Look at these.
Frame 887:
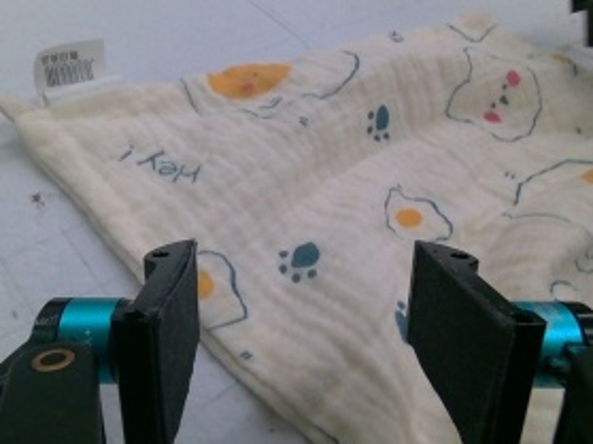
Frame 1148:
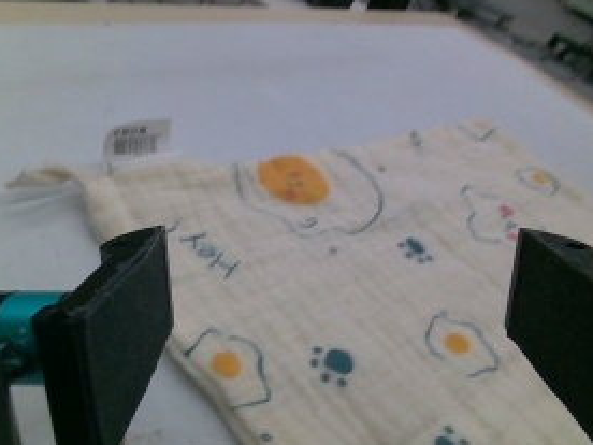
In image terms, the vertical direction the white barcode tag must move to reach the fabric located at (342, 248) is down.
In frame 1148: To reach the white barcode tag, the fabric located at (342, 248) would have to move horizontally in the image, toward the left.
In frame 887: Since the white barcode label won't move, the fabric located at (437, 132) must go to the left in the image to meet it.
